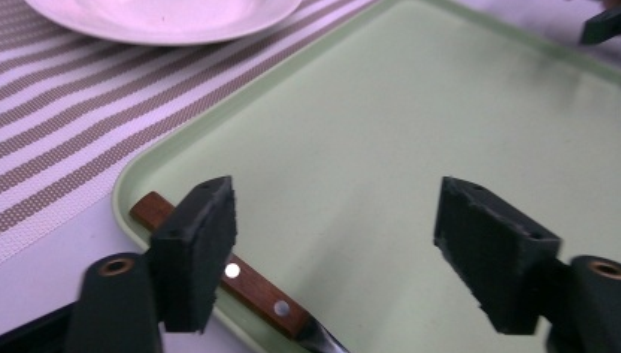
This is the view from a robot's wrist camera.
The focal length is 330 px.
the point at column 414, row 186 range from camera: 0.20 meters
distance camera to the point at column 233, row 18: 0.28 meters
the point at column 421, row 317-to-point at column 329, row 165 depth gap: 0.05 meters
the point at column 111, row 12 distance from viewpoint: 0.26 meters
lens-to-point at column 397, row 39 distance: 0.31 meters
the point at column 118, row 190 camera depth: 0.16 meters
